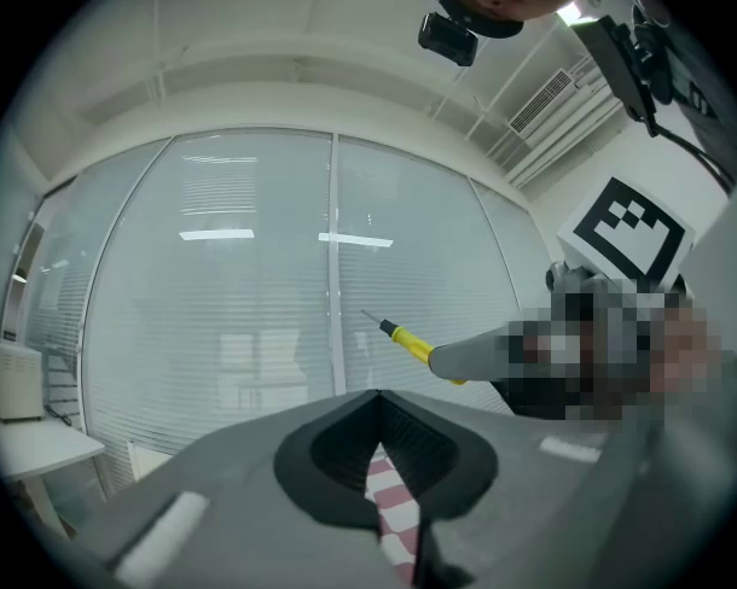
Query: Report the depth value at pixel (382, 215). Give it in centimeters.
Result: The distance from the camera to pixel (382, 215) is 75 cm.
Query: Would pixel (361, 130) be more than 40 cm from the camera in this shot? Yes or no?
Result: Yes
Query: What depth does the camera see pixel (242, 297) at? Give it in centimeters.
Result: Seen from the camera, pixel (242, 297) lies at a depth of 48 cm.
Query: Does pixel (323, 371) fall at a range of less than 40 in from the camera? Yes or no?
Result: Yes
